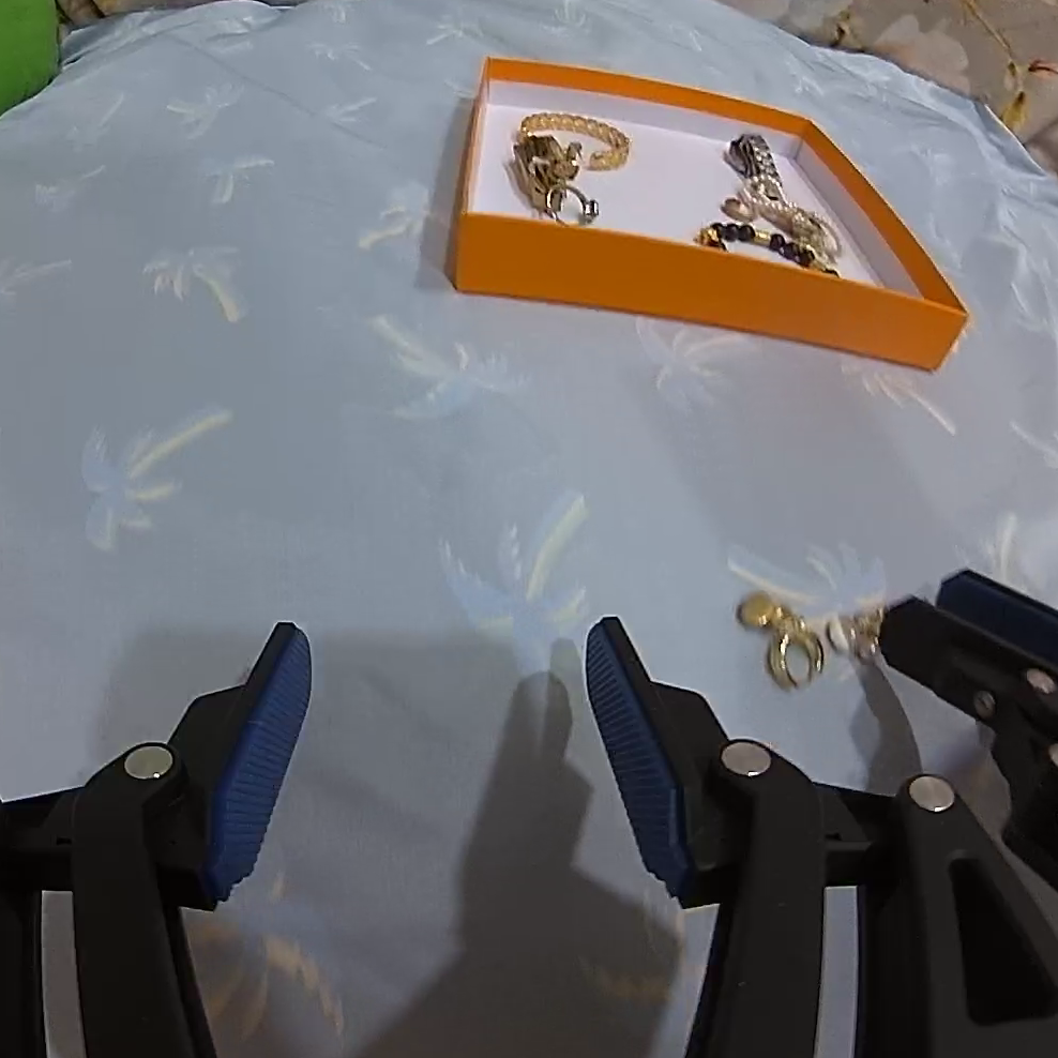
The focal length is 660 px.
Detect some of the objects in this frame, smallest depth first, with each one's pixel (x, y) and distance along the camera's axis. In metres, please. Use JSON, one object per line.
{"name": "gold jewelry", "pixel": [787, 631], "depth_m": 0.142}
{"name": "orange box lid", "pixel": [530, 257], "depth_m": 0.210}
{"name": "gold jewelry", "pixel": [719, 235], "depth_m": 0.264}
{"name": "gold bracelet", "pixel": [616, 154], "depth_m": 0.301}

